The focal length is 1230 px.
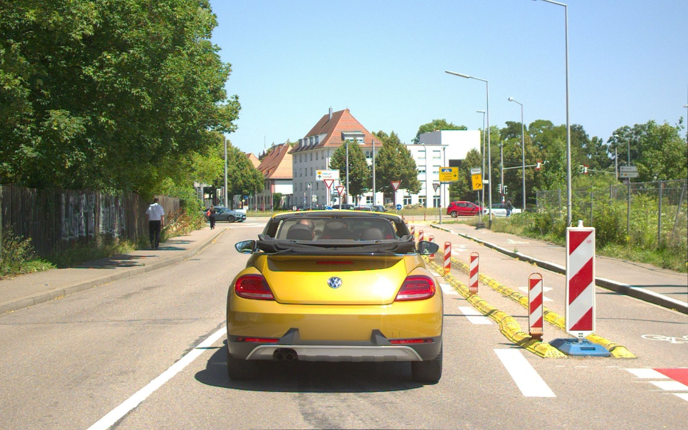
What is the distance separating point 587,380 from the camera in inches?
430

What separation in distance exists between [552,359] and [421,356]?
321cm

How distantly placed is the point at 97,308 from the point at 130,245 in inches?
810

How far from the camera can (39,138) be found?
2773 cm

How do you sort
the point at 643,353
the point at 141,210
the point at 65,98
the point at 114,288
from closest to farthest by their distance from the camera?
the point at 643,353 → the point at 114,288 → the point at 65,98 → the point at 141,210

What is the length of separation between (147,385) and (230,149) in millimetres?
39604

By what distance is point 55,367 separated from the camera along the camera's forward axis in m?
11.7

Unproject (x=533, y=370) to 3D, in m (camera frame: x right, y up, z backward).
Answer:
(1.78, -1.48, -11.45)

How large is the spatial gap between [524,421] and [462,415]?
1.62 feet

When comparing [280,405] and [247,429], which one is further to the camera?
[280,405]

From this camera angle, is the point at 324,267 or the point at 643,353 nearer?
the point at 324,267

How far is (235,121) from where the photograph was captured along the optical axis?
134ft

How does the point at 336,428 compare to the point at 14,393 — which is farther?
the point at 14,393

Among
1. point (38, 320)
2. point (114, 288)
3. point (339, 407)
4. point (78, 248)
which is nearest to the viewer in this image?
point (339, 407)

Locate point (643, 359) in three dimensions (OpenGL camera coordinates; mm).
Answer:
(2972, -1463, -12106)

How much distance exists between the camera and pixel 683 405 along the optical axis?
9639mm

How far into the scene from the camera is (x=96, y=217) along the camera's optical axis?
1419 inches

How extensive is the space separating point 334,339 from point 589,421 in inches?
76.3

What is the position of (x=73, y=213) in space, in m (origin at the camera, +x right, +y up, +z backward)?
(-7.24, -0.08, -33.21)

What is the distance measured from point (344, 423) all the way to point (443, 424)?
0.69 m

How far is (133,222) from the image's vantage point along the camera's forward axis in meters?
42.2

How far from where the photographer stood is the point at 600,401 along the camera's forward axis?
9671 mm

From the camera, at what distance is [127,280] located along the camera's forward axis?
26578 millimetres
